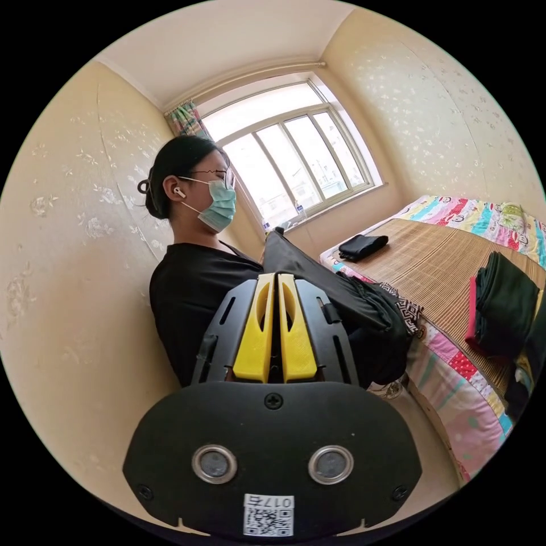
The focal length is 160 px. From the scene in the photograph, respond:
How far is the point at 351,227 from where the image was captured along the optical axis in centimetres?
194.1

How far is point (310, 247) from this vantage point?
2040mm

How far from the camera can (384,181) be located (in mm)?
1723

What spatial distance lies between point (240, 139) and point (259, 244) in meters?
1.570

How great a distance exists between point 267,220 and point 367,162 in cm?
186.6

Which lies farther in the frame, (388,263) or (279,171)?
(279,171)

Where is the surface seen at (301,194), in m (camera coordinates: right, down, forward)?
(0.390, -1.154, 1.992)

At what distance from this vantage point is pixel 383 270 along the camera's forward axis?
3.077 feet

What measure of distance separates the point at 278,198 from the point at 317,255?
93.8cm

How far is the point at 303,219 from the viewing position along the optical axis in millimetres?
2001

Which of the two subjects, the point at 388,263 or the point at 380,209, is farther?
the point at 380,209

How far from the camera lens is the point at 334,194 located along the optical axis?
2.005 metres

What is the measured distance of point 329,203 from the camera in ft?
6.561

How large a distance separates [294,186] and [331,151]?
83.3cm

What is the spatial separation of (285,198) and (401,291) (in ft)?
5.968

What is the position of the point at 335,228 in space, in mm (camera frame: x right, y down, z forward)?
(830, -662, 1957)

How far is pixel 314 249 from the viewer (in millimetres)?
2046

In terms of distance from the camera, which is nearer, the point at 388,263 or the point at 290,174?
the point at 388,263

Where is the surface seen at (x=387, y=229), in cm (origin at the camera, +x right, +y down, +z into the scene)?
(123.3, -53.1, 140.7)

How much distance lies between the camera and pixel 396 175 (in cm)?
166.1

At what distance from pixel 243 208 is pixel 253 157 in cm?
79.4
